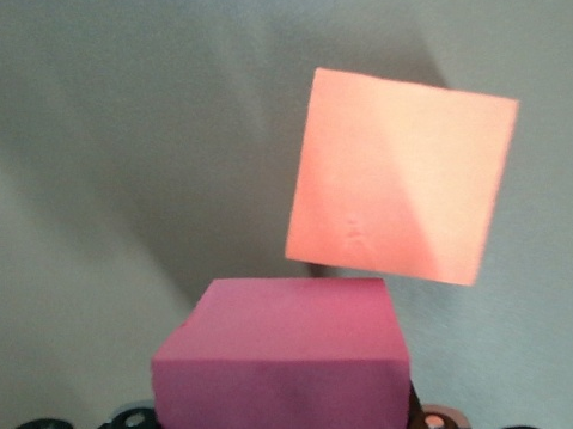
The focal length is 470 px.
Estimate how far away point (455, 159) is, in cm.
14.1
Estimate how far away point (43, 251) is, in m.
0.205
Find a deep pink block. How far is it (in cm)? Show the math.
Pixel: (281, 382)
Edge pixels: (153, 388), (409, 388)
Apparent span = 409 - 153 = 256 px
Actual span ≈ 6.0 cm
Depth = focal length × actual span / apparent span = 470 × 6.0 / 256 = 11.0 cm
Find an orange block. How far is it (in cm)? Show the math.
Pixel: (401, 167)
Edge pixels: (301, 162), (495, 194)
Apparent span = √((495 - 301)² + (194 - 162)²) = 197 px
Actual span ≈ 6.1 cm
Depth = focal length × actual span / apparent span = 470 × 6.1 / 197 = 14.6 cm
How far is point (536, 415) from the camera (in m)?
0.230
